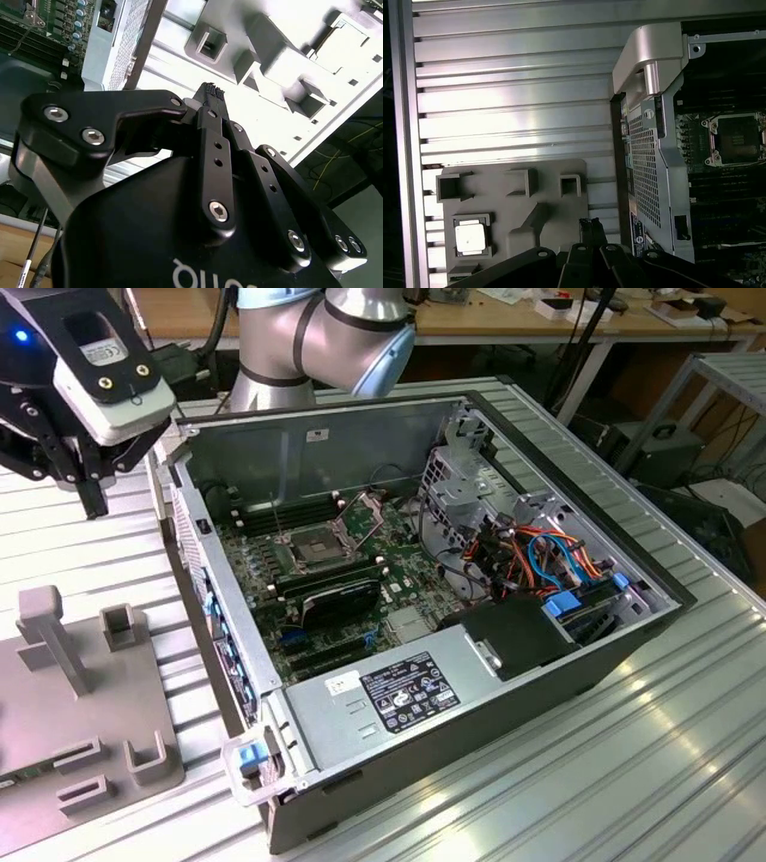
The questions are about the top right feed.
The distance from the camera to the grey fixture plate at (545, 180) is 0.356 metres.
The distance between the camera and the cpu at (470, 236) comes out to 0.340 metres.
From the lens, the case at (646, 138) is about 0.239 metres away.
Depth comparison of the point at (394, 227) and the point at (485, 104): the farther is the point at (394, 227).
